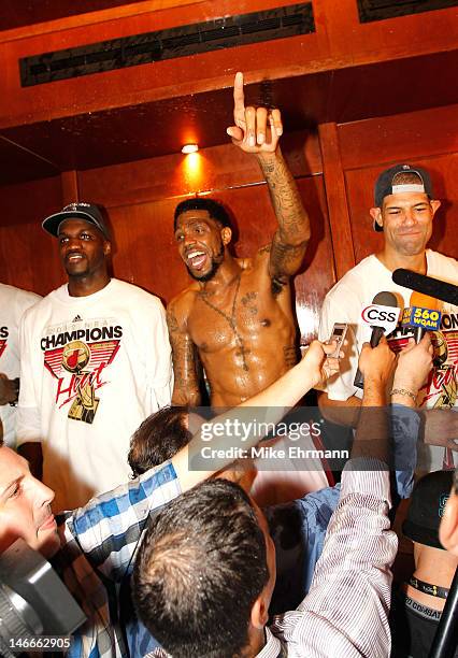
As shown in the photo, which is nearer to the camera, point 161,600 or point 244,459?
point 161,600

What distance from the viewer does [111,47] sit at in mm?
3002

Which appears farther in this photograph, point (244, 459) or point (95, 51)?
point (95, 51)

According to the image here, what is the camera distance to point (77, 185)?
11.7 feet

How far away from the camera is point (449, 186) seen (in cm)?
326

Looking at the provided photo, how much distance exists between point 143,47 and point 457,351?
204cm

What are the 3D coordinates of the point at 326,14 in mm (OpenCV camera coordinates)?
(453, -1464, 2848)

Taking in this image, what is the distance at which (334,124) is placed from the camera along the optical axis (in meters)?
3.30

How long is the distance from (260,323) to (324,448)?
2.08ft

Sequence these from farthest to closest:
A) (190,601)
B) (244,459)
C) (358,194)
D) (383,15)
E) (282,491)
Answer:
(358,194) → (383,15) → (282,491) → (244,459) → (190,601)

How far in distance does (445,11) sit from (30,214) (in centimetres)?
246

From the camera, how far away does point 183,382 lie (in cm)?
283

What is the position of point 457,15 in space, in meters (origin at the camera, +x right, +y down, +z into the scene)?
(1.02, -1.40, 2.73)

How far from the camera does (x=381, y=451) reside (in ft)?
4.11

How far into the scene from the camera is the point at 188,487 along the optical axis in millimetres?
1360

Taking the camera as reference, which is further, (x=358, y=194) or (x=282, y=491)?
(x=358, y=194)

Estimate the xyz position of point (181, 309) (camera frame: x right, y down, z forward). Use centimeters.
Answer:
(-23, -10, 297)

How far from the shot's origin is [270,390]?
1387 mm

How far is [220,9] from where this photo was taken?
2.94 metres

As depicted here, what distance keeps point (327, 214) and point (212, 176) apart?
683 millimetres

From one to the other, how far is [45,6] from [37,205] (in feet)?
3.61

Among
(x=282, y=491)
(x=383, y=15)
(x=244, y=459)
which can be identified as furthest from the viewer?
(x=383, y=15)

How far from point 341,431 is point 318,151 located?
5.14 ft
